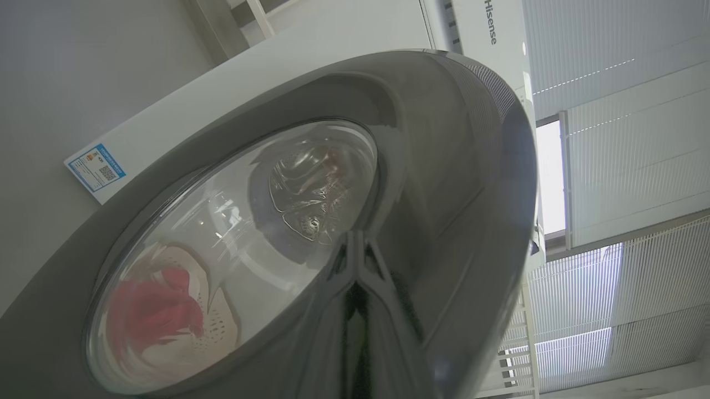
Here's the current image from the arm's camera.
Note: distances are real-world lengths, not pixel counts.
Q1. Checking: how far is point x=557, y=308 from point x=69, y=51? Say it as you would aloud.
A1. Two hundred forty-five centimetres

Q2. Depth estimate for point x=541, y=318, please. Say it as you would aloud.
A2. One hundred seventy-one centimetres

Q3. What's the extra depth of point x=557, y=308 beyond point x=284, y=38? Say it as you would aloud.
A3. One hundred thirty centimetres

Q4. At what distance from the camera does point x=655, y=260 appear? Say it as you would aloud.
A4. One hundred forty-six centimetres

